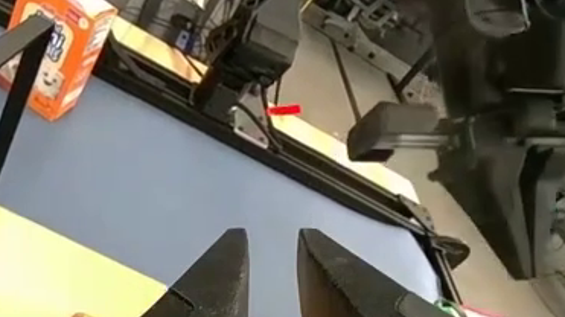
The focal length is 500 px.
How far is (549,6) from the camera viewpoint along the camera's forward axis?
0.308 m

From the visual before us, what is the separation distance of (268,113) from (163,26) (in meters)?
1.797

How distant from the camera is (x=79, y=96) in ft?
1.736

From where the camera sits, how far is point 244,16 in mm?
560

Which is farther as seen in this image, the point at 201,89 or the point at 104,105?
the point at 201,89

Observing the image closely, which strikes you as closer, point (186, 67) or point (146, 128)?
point (146, 128)

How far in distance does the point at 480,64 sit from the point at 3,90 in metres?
0.414

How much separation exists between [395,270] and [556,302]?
3.190 metres

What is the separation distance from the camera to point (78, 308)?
28.7 cm

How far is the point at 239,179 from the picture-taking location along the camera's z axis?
1.931ft

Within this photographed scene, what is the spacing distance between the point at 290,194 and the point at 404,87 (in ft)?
14.667

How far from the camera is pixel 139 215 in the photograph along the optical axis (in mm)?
441

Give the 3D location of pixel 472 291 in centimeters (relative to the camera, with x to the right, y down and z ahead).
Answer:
(100.8, 71.2, 273.4)

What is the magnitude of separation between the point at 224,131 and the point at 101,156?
0.608 feet

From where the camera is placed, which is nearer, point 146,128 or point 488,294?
point 146,128

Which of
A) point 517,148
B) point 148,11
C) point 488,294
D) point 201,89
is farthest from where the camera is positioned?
point 488,294

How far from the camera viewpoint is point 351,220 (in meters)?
0.671

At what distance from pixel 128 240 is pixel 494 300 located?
9.181 ft

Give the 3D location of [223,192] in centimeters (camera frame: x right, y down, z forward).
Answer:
(-6.7, 3.8, 54.7)

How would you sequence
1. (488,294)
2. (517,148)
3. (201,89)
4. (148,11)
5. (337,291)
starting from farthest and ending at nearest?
(488,294) > (148,11) > (201,89) > (517,148) > (337,291)

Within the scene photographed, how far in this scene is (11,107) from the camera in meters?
0.271

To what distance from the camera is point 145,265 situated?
40.1 centimetres

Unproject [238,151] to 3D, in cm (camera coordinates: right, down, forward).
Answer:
(-5.8, -0.9, 63.4)
